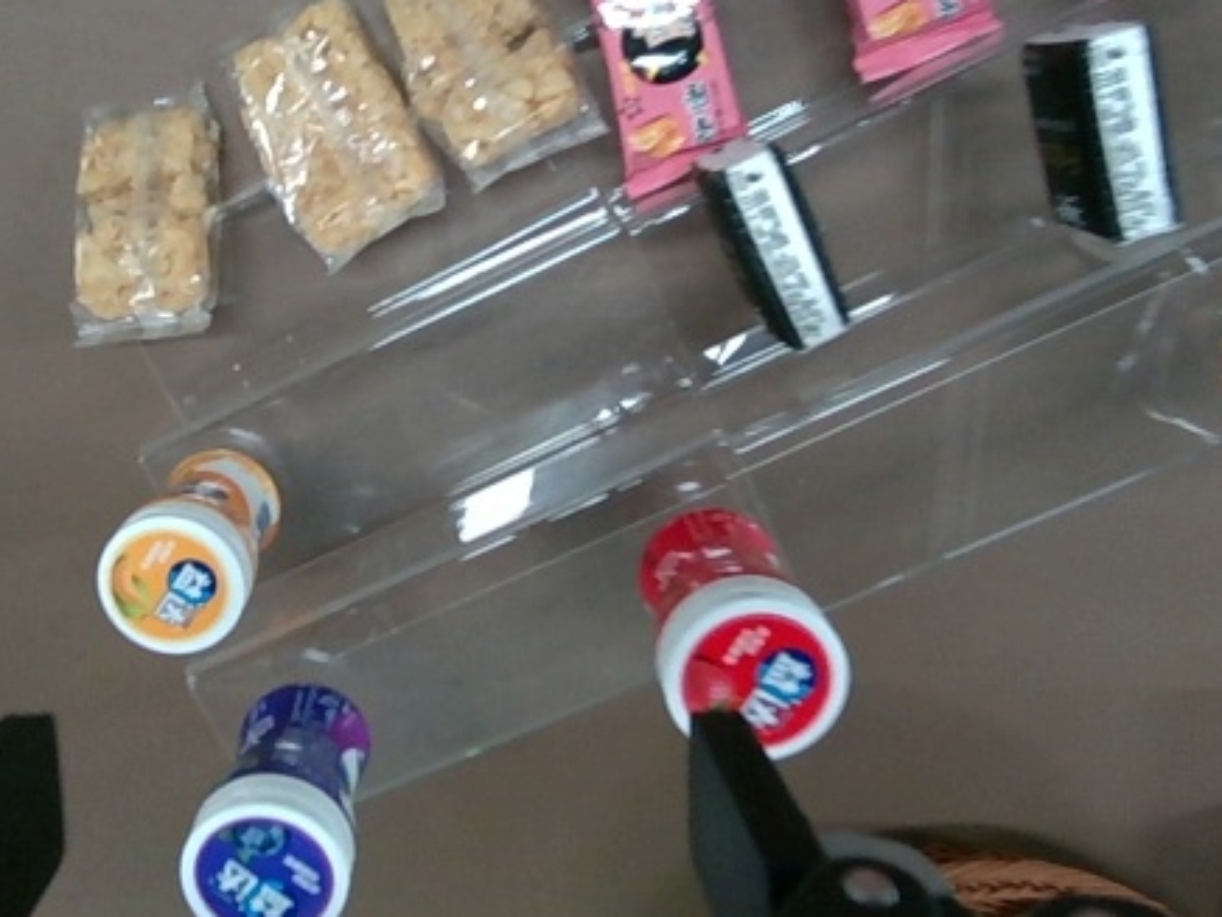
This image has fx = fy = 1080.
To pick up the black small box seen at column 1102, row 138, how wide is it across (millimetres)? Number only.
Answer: 44
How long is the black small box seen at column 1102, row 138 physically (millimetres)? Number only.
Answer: 76
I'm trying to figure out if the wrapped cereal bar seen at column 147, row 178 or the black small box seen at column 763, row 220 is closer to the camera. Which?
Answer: black small box
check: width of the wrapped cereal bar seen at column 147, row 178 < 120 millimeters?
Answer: Yes
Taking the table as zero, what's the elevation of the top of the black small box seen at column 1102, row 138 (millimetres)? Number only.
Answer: 144
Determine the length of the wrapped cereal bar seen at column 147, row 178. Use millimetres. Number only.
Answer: 110
